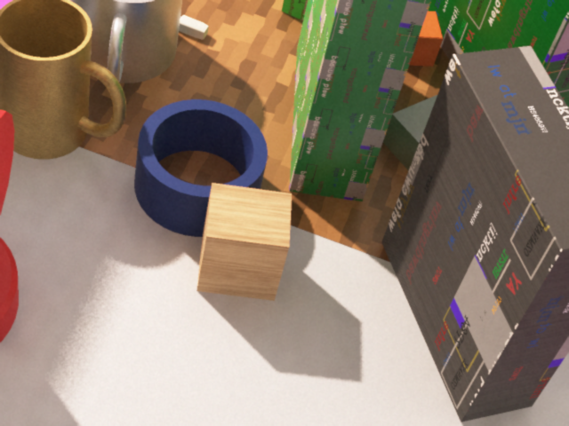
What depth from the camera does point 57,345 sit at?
78.4cm

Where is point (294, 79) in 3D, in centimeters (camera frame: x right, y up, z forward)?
(0.9, 11.5, 98.3)

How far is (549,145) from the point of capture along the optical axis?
0.693 m

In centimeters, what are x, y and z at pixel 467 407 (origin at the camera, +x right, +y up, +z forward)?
(12.5, -13.4, 78.4)

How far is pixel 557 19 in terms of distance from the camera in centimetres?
87.5

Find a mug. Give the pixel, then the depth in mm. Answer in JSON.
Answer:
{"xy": [133, 35], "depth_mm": 908}

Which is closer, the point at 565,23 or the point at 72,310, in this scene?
the point at 72,310

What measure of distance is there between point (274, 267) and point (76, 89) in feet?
0.651

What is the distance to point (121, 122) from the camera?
2.797ft

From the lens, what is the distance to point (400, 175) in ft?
3.063

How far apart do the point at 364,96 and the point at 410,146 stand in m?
0.119

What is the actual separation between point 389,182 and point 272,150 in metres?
0.098

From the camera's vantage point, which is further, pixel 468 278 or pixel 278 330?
pixel 278 330

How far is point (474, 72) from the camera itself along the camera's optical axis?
2.370ft

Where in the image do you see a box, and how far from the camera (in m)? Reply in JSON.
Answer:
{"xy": [489, 232], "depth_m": 0.718}

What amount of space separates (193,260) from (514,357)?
249 mm

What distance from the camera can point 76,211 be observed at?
85.8cm

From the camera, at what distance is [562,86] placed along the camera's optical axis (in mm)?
937

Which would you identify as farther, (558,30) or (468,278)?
(558,30)
